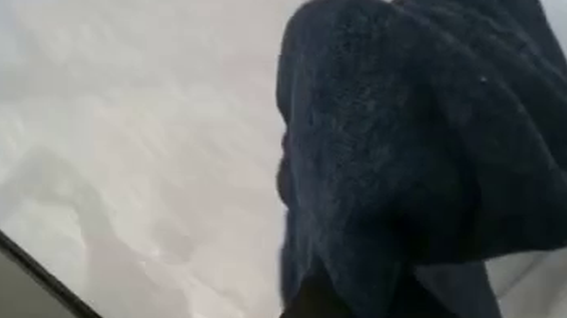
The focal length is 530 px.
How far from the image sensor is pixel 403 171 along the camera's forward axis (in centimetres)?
9.1

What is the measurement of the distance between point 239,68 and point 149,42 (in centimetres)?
6.8

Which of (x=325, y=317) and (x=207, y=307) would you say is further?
(x=207, y=307)

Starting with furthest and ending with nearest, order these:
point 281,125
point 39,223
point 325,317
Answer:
point 39,223
point 281,125
point 325,317

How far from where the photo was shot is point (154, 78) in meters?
0.343

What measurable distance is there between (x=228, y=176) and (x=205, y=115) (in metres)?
0.041

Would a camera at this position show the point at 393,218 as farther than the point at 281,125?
No

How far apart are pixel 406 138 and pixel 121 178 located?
12.23 inches

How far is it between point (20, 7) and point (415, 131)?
0.376 m

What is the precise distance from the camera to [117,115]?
1.192 feet

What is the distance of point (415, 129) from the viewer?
0.093 m

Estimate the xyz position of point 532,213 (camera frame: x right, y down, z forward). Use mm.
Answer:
(49, 11, 100)

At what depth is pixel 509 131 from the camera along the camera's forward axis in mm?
95

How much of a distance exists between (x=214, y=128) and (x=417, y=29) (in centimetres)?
24.1

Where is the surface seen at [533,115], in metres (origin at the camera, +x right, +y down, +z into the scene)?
(0.050, -0.009, 0.103)

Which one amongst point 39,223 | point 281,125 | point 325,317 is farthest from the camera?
point 39,223

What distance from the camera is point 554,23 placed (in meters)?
0.235

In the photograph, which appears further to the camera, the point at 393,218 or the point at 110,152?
the point at 110,152

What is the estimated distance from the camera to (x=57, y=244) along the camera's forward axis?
1.370 feet

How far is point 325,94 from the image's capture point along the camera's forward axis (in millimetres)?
99

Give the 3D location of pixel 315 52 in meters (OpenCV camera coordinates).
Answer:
(0.006, -0.020, 0.102)

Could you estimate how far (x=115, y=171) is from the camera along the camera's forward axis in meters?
0.374

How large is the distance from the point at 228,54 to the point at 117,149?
0.114 metres
